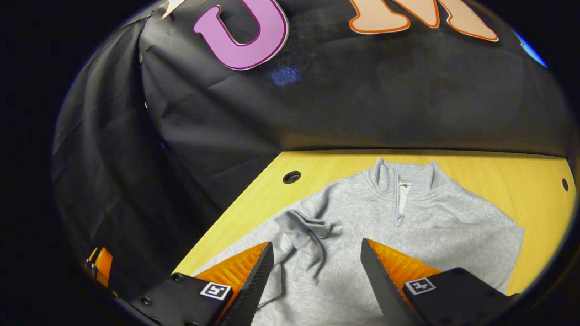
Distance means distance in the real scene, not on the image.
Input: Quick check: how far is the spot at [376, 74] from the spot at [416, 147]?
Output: 23.3 cm
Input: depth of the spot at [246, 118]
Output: 55.6 cm
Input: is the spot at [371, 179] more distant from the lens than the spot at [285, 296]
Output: yes
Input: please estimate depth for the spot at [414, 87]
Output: 27.7 cm
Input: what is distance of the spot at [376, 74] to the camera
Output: 30.6 cm
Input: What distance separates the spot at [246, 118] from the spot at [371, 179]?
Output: 43.1 cm
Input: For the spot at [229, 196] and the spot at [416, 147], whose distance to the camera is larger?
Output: the spot at [229, 196]
